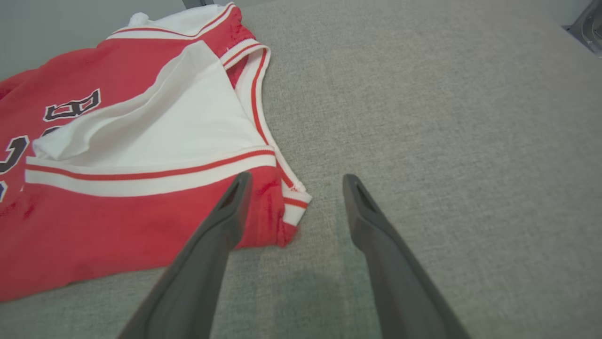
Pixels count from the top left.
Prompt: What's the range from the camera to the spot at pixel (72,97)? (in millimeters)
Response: 195 millimeters

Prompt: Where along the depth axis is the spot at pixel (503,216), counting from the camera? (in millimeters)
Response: 121 millimeters

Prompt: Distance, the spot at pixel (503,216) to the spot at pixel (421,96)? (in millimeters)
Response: 90 millimeters

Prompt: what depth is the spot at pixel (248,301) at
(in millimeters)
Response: 114 millimeters

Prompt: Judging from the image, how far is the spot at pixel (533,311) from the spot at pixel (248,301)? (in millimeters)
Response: 137 millimeters

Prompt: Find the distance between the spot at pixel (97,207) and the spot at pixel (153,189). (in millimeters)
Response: 36 millimeters

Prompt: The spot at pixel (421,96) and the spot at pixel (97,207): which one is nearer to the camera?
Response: The spot at pixel (97,207)

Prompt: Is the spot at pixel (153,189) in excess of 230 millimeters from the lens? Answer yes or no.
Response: No

